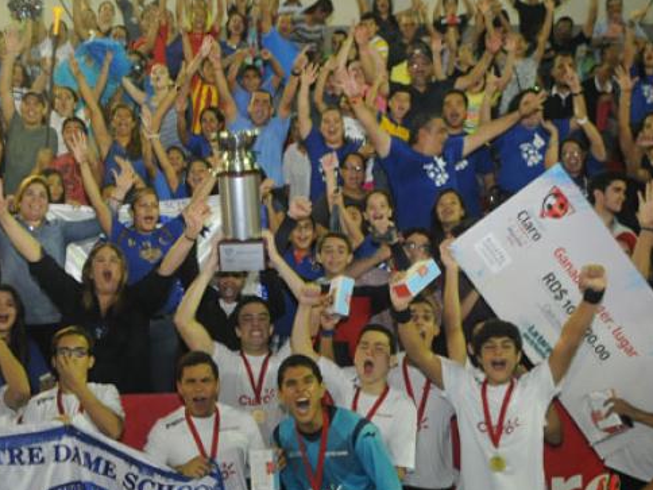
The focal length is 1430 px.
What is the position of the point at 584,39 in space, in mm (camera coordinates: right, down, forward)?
(2991, -2378, 16735)

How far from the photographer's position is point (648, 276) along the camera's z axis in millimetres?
9070

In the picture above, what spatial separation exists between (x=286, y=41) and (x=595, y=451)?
769 cm

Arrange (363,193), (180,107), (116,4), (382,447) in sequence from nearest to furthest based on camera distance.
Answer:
(382,447) < (363,193) < (180,107) < (116,4)

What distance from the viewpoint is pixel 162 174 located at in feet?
38.0

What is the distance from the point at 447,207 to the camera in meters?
9.66

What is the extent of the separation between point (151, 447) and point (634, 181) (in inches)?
187

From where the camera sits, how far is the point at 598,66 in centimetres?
1473

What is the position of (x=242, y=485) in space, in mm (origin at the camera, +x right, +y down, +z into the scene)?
(-452, 1285, 7654)

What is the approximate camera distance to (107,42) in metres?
14.2

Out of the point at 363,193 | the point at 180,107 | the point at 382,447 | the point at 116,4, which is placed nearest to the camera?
the point at 382,447

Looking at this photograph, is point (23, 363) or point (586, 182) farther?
point (586, 182)

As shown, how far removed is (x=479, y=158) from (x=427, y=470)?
456 cm

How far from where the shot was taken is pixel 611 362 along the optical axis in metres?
8.40

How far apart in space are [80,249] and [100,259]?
1.31 metres

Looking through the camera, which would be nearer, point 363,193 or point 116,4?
point 363,193

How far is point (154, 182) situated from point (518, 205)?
4032 mm

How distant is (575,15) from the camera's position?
68.9 feet

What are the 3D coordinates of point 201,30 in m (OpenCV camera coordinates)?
(-1.33, -2.29, 15.19)

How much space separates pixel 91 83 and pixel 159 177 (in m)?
2.82

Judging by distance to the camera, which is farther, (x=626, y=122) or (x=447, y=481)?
(x=626, y=122)

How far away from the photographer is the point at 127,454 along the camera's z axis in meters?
7.35

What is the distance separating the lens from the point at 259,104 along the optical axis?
1220 centimetres
